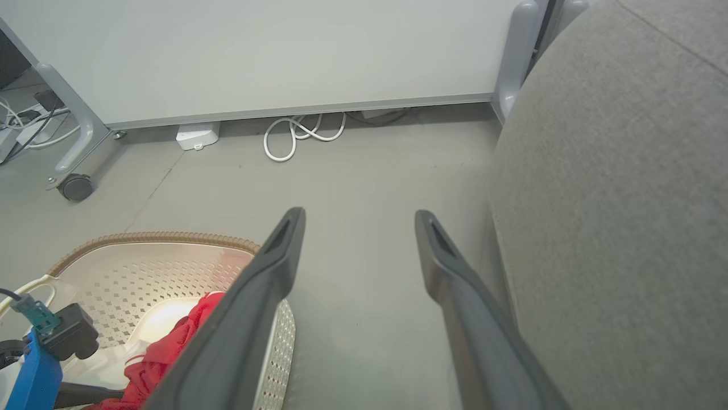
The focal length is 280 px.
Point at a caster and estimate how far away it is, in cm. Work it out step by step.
Pixel: (74, 186)
Opposite edges: (64, 197), (89, 176)
Span in the image = sqrt((89 - 64)**2 + (197 - 176)**2) = 33 px
Physical span ~ 6.7 cm
Depth = focal length * physical span / span in the image = 280 * 6.7 / 33 = 56.8 cm
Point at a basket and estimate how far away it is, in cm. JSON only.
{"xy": [153, 236], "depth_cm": 32.4}
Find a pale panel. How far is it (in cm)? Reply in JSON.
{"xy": [285, 51], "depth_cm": 51.7}
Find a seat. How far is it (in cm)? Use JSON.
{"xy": [614, 199], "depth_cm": 14.1}
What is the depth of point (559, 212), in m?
0.187
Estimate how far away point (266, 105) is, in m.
0.611
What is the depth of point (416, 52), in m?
0.506
